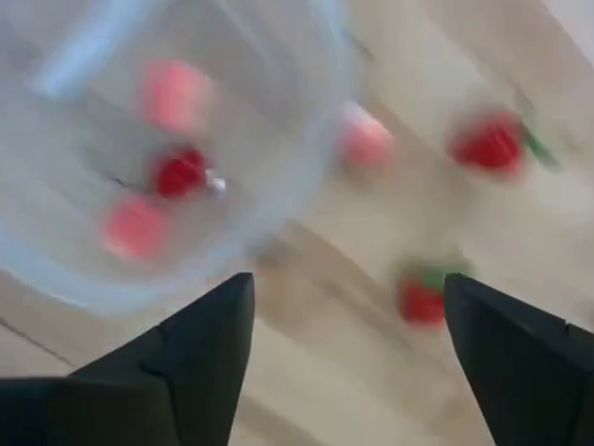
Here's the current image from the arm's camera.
Q: Find the distance between the point at (491, 264) and the camera. Report lengths in m. Round it. Tell me briefly.
A: Maybe 0.22 meters.
Q: What distance separates the point at (381, 167) from the camera, in m? Round it. Tell me briefly.
A: Somewhere near 0.20 meters.
Q: The point at (99, 331) — depth, in m? Round it. Tell me briefly.
A: Approximately 0.22 meters.
Q: Checking: how far is the point at (240, 27) from my camera right now, in m? Round it. Tell me briefly.
A: 0.18 meters from the camera.
